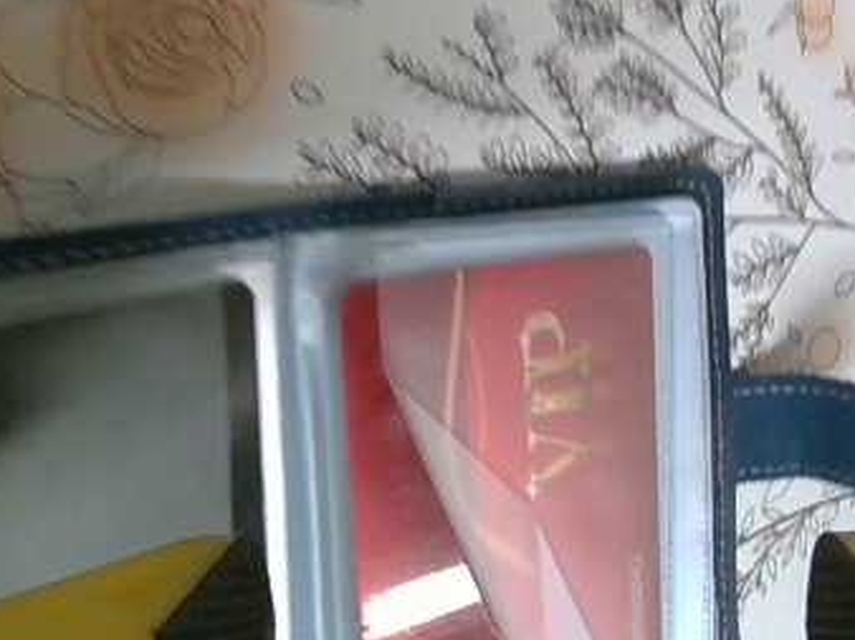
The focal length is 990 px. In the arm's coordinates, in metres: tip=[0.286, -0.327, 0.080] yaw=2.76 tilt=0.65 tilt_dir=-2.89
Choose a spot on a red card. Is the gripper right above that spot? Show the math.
Red card: at (497, 446)
Going straight down, the gripper lands at: (341, 438)
Offset right in the picture ≈ 0.025 m
Offset up in the picture ≈ -0.005 m
Picture right, in the arm's axes = (cos(yaw), sin(yaw)) = (cos(2.76), sin(2.76)) = (-0.928, 0.372)
Picture up, in the arm's axes = (-sin(yaw), cos(yaw)) = (-0.372, -0.928)
Move = offset right · picture right + offset up · picture up = 0.025 · (-0.928, 0.372) + (-0.005) · (-0.372, -0.928) = (-0.021, 0.014) m
New position = tip + move = (0.286, -0.327) + (-0.021, 0.014) = (0.265, -0.313) m
Distance to move = √((-0.021)² + 0.014²) = 0.025 m
Lined up (within 0.02 m)? 0.025 ≥ 0.02, so no
